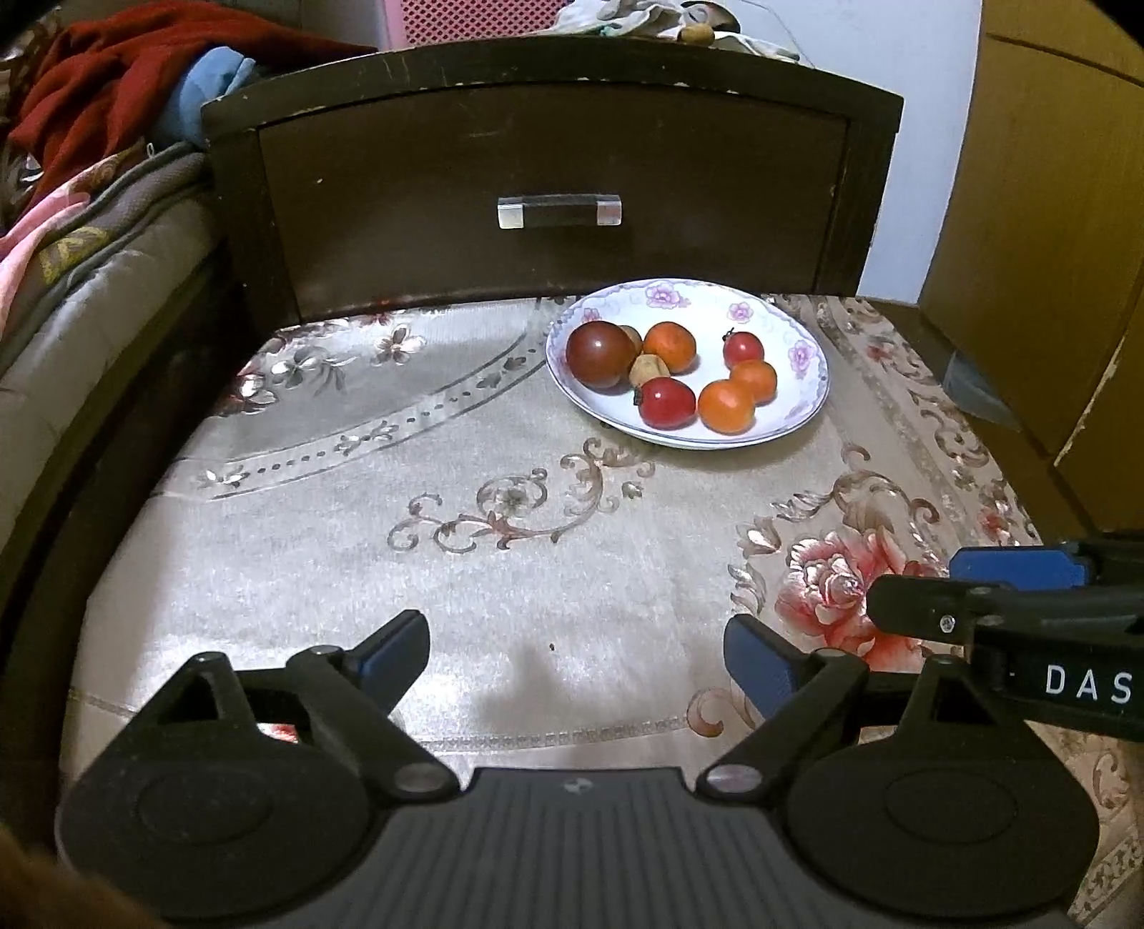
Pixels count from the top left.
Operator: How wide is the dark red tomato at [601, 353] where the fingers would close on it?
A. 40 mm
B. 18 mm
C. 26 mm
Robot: A
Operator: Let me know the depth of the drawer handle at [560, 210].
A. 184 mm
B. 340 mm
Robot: B
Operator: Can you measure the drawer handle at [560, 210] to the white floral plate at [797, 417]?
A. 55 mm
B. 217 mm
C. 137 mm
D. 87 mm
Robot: B
